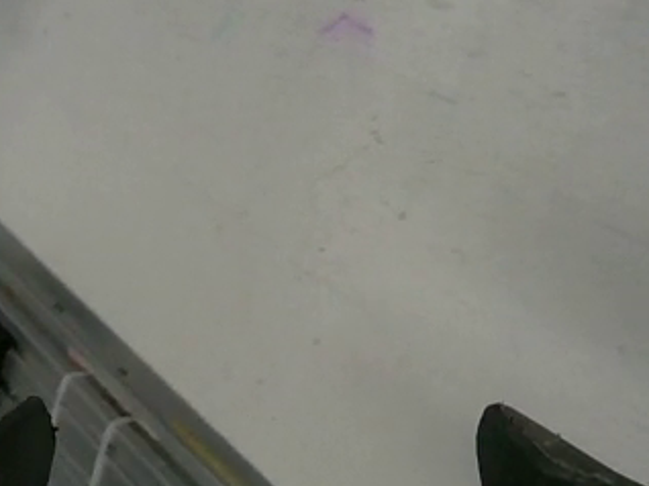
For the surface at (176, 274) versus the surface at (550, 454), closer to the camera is the surface at (550, 454).
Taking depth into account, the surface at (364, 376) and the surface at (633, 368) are one hundred six millimetres apart.
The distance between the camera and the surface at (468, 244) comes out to two hundred ninety-four millimetres.
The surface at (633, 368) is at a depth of two hundred fifty-five millimetres.
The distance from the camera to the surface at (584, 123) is two hundred seventy millimetres.
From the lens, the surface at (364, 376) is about three hundred twenty millimetres away.
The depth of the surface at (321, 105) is three hundred forty millimetres.
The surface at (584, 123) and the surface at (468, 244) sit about fifty-seven millimetres from each other.
